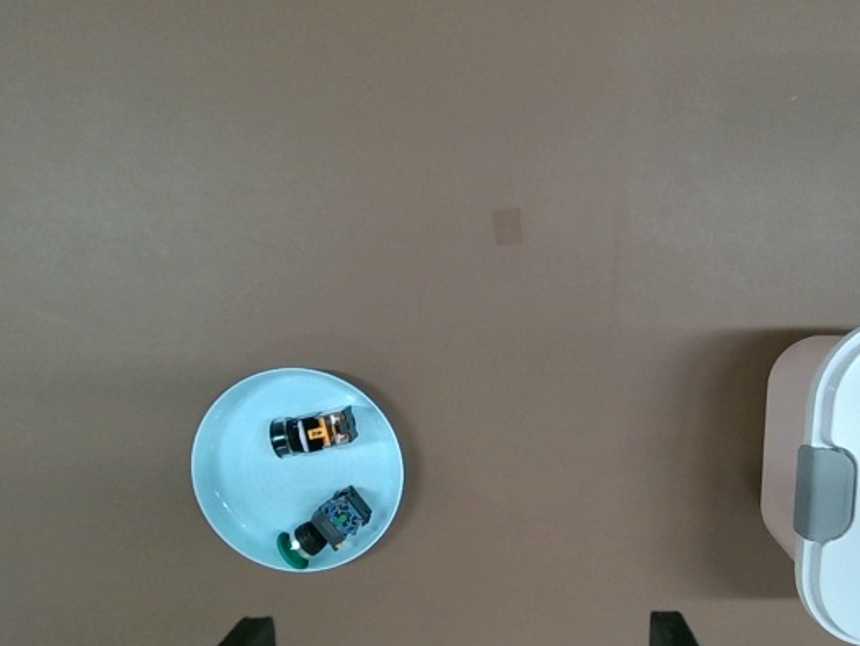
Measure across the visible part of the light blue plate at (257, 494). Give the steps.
Real size ≈ 18.5 cm
Edges: (192, 470), (403, 470)
Size in pixels = 403 - 192 = 211 px
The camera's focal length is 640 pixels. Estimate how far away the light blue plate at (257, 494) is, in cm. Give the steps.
Depth = focal length * real size / size in pixels = 640 * 18.5 / 211 = 56.1 cm
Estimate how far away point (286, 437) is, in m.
0.532
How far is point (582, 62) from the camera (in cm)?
51.9
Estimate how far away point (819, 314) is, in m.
0.554
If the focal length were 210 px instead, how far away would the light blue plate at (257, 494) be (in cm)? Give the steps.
Depth = focal length * real size / size in pixels = 210 * 18.5 / 211 = 18.4 cm
